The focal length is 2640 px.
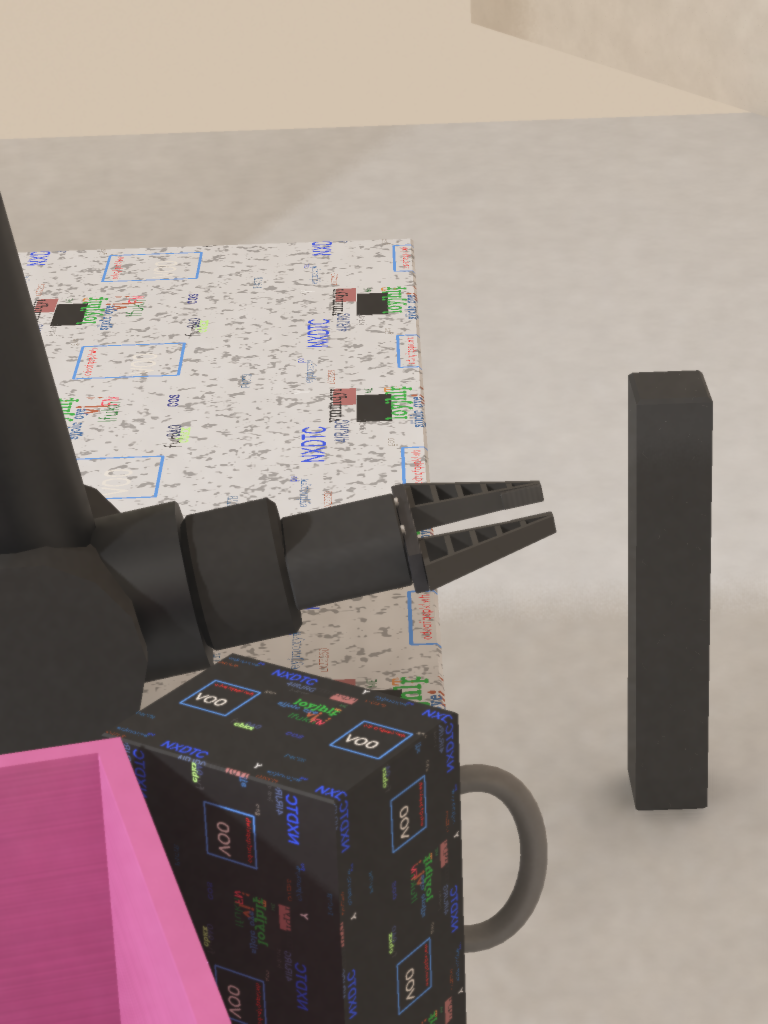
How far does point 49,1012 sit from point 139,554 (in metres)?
0.310

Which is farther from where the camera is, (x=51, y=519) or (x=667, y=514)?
(x=667, y=514)

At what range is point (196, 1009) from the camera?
2.137ft

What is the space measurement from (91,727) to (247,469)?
1.295 feet

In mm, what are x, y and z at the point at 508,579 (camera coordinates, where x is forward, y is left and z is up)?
(3114, -147, -79)

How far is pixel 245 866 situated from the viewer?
2.579 ft

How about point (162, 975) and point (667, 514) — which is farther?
point (667, 514)

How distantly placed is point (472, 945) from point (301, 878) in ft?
0.612

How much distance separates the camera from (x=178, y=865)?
31.59 inches

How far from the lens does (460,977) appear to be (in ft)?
2.757

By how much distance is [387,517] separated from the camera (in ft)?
3.636

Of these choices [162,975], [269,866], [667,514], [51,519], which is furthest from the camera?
[667,514]

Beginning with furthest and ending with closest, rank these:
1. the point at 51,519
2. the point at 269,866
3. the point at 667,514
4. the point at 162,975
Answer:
the point at 667,514 → the point at 51,519 → the point at 269,866 → the point at 162,975

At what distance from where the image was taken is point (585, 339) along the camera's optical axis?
3.918 m

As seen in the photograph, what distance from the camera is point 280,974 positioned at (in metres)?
0.793

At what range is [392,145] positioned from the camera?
5016 mm

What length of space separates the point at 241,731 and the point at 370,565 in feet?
0.972

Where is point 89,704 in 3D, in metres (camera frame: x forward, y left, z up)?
(1.079, 0.120, -0.079)

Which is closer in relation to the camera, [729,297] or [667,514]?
[667,514]

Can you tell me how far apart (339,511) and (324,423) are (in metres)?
0.399

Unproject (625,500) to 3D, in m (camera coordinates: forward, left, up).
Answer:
(3.329, -0.304, 0.014)

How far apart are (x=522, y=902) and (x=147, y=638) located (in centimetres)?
22.4

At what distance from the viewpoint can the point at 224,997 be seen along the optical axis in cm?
81.1
